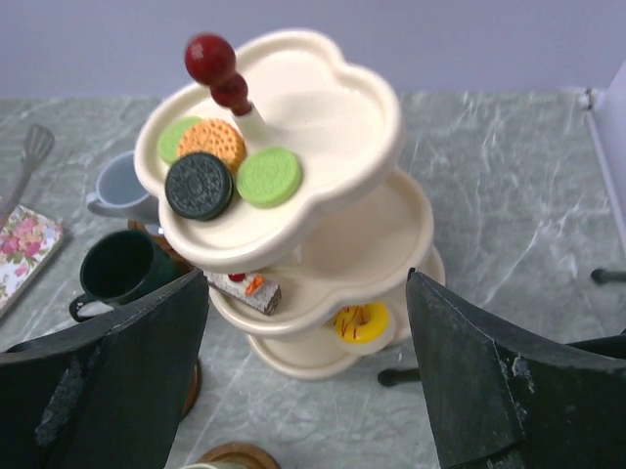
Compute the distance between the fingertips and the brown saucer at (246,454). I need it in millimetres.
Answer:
329mm
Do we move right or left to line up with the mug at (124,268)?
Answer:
Left
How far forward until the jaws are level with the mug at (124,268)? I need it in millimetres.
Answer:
182mm
